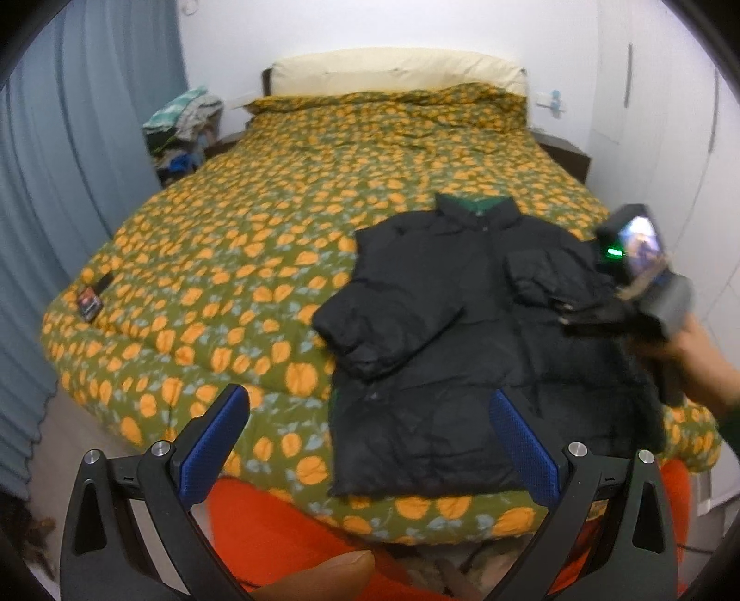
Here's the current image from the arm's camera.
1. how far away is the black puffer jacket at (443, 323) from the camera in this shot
37.3 cm.
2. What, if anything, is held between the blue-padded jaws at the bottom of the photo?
Nothing; the jaws are open and empty
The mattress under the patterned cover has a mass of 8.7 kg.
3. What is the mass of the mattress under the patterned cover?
The mattress has a mass of 8.7 kg.
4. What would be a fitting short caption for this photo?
Dark jacket laid out on a bed
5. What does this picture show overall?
A bedroom seen from a gripper's camera, with a dark padded jacket spread on a patterned bed and a hand holding another device at the right.
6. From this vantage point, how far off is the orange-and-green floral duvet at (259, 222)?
66.5 cm.
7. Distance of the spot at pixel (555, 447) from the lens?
6.6 cm.
